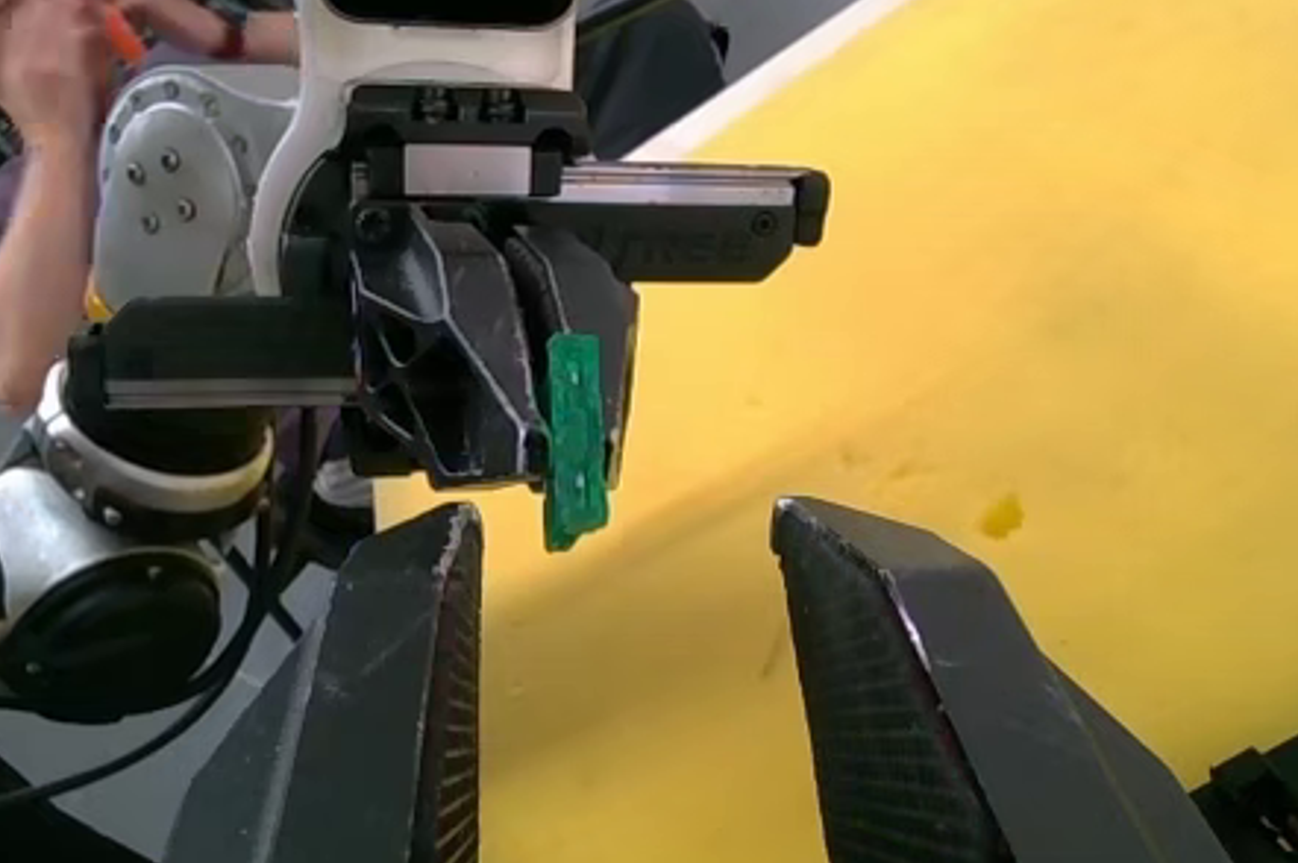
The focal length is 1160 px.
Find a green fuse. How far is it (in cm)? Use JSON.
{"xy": [577, 421], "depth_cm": 10.5}
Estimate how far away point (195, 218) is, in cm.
26.7
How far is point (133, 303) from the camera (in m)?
0.171
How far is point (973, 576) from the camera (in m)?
0.076
